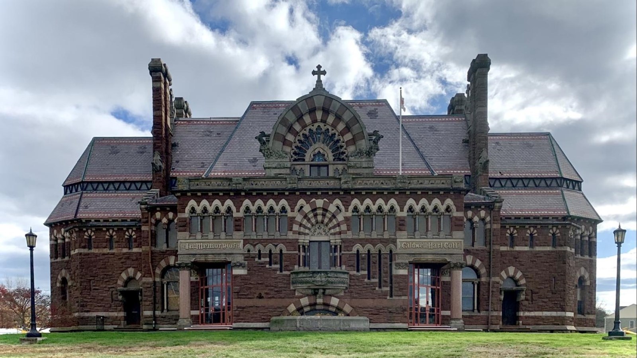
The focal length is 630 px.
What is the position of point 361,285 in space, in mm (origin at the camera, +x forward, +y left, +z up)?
(37156, -2551, -6265)

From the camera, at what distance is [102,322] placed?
4325 cm

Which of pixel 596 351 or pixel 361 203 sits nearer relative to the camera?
pixel 596 351

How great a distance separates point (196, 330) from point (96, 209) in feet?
48.5

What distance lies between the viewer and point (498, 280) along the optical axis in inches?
1629

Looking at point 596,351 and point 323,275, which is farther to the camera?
point 323,275

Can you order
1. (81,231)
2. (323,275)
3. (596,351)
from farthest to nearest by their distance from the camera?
(81,231) > (323,275) > (596,351)

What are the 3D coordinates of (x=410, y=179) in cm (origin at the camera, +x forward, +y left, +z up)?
(3744, -548, -1)

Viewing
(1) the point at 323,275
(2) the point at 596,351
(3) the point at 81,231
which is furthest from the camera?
(3) the point at 81,231

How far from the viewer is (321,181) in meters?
37.3

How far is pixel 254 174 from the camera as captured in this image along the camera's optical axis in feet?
136

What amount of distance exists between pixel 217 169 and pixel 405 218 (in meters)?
13.1

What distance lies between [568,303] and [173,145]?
3030 centimetres

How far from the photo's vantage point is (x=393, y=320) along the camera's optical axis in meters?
36.9

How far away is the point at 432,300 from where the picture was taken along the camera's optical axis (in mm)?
39156

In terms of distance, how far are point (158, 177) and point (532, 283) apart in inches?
1052

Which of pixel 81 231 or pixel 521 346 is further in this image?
pixel 81 231

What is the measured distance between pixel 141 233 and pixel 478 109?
24976 mm

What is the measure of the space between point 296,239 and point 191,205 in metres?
6.60

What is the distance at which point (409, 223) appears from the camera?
37.7m

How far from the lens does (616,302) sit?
30.1 metres

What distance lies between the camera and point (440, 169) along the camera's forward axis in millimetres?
45094

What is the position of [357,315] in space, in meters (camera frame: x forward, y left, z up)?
(36.81, -2.29, -8.00)
